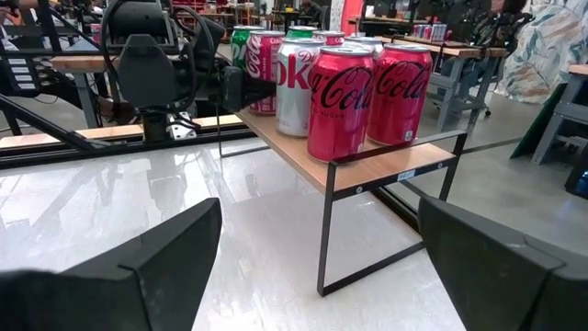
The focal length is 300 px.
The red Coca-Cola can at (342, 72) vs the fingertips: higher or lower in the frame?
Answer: Higher.
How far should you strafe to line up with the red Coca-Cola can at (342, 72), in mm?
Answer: Right by 36 mm.
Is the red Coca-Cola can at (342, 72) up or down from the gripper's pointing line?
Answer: Up.
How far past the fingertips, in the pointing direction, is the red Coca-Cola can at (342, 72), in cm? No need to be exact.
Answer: 21 cm.
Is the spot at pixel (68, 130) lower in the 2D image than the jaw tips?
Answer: No.
